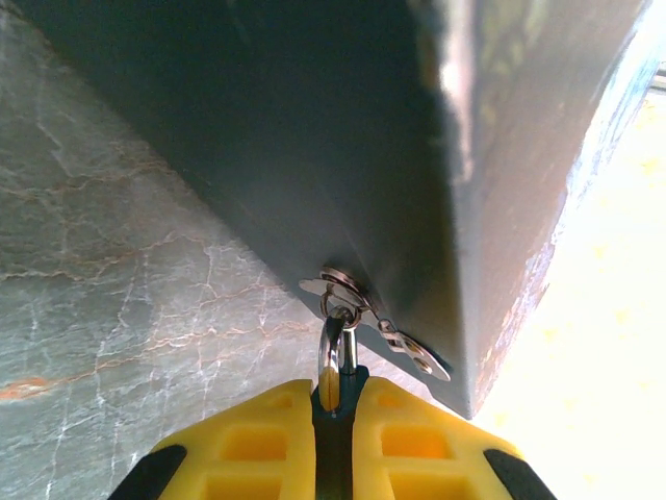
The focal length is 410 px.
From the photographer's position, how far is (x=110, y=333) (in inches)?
4.36

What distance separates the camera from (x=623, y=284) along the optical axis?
56.9 cm

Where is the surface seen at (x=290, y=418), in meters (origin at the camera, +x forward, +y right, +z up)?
(0.073, -0.007, -0.030)

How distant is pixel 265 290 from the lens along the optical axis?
0.16 metres

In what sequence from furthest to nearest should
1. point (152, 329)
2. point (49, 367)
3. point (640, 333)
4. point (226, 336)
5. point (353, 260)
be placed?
point (640, 333) → point (226, 336) → point (152, 329) → point (49, 367) → point (353, 260)

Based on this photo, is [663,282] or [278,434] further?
[663,282]

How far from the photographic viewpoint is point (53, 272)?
91mm

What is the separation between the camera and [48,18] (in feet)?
0.21

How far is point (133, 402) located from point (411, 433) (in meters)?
0.10

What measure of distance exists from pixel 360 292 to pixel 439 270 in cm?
3.1

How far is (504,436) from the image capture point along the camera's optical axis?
58.6 centimetres

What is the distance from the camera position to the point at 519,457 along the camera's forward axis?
6.1 cm

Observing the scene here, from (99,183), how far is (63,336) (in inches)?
1.60

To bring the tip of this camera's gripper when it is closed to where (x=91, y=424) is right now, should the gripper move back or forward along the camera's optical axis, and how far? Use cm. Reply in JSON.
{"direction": "forward", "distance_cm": 2.6}

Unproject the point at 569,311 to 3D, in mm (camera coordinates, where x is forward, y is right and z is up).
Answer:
(590, 351, -89)

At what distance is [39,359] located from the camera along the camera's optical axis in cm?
9.8

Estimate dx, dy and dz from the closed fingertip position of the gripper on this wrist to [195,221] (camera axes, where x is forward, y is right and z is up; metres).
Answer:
(0.021, -0.039, 0.043)

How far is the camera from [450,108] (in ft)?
0.12

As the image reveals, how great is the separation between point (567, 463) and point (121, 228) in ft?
2.13

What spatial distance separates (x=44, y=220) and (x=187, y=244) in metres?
0.04

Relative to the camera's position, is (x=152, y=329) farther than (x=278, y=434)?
Yes

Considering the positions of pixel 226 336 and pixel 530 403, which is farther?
pixel 530 403

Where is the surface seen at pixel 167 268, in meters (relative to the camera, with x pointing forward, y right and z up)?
(0.115, -0.045, -0.005)

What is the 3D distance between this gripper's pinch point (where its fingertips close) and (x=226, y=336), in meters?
0.07

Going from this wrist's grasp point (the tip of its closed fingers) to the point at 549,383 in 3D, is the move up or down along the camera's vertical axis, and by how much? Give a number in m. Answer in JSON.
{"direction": "down", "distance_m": 0.154}

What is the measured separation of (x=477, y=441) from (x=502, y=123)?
0.160ft

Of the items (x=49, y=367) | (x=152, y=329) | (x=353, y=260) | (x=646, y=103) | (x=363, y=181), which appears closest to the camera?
(x=363, y=181)
